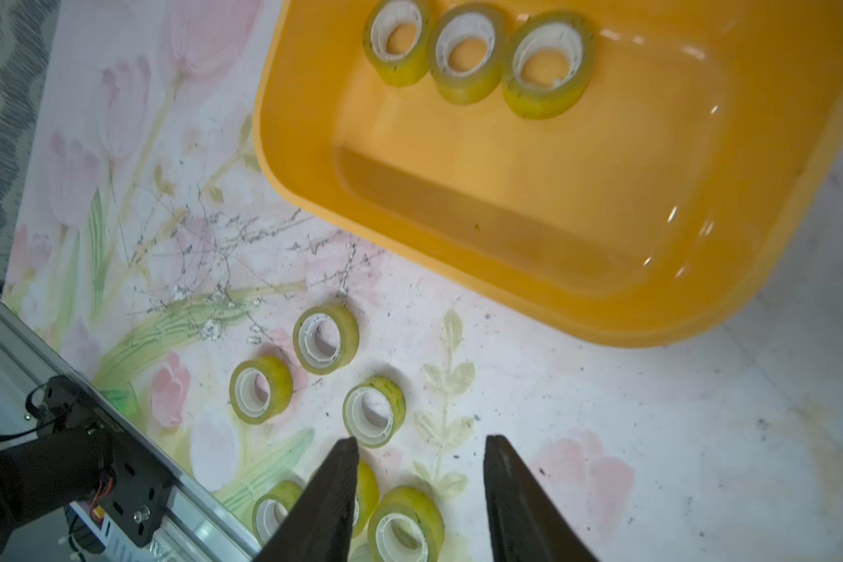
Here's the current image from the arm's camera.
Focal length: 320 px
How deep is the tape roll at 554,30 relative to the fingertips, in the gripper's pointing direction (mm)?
150mm along the approach axis.
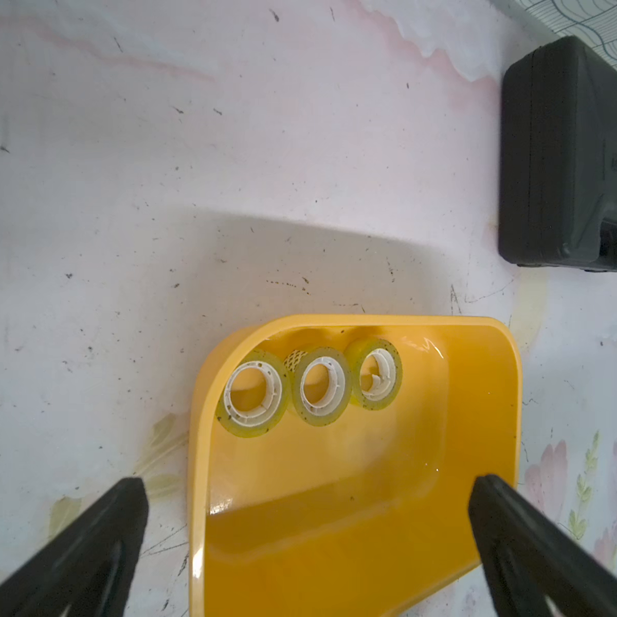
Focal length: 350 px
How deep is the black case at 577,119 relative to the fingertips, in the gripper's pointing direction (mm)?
277mm along the approach axis.
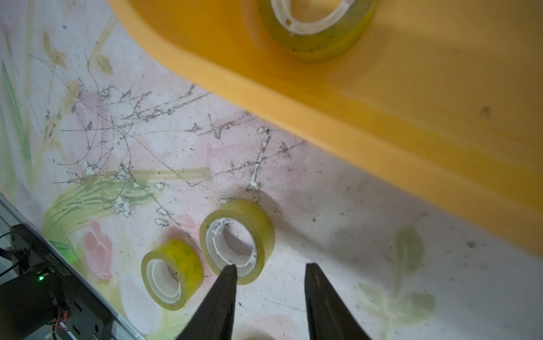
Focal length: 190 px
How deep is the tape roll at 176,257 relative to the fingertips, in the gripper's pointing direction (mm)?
34mm along the approach axis.
